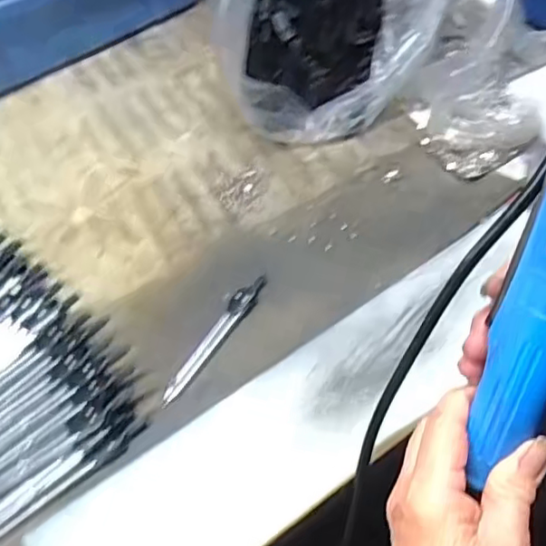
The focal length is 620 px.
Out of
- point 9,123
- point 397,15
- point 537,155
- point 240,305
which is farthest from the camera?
point 9,123

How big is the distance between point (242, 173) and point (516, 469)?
0.367 metres

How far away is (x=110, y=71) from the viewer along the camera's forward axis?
0.665 meters

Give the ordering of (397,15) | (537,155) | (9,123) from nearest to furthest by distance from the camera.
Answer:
(537,155)
(397,15)
(9,123)

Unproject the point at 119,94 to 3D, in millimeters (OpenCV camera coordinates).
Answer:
(-131, -156, 644)

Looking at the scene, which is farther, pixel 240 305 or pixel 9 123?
pixel 9 123

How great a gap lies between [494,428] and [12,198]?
453 millimetres

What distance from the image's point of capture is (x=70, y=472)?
15.37 inches

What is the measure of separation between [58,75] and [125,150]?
0.132m

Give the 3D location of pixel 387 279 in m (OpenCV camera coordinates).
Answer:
(0.086, 0.006, 0.449)

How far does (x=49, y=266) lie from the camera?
1.709 ft

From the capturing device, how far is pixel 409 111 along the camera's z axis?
566 millimetres

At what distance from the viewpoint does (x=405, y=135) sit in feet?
1.767

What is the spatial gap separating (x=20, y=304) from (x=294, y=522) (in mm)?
236

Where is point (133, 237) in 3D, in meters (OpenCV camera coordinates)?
(-0.103, -0.023, 0.527)

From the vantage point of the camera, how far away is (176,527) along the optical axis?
356mm

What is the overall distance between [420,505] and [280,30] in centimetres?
48.3

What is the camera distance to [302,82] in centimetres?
60.4

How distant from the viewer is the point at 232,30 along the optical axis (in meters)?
0.493

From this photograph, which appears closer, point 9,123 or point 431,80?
point 431,80

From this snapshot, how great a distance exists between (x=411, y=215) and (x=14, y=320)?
0.288m

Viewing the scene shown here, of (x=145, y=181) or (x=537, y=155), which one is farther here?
(x=145, y=181)

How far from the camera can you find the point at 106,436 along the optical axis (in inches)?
15.66
